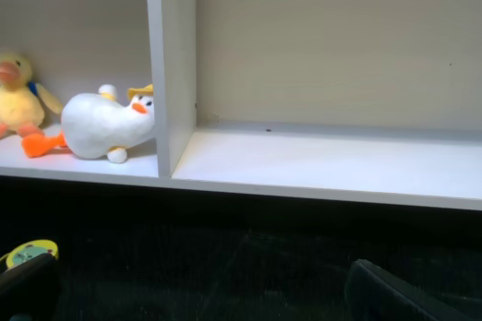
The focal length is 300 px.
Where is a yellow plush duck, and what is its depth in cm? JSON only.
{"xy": [15, 95], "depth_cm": 41.7}
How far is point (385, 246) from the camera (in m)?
0.354
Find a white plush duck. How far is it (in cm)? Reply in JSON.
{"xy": [105, 127], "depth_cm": 33.5}
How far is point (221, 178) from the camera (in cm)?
32.5
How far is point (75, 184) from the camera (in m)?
0.494
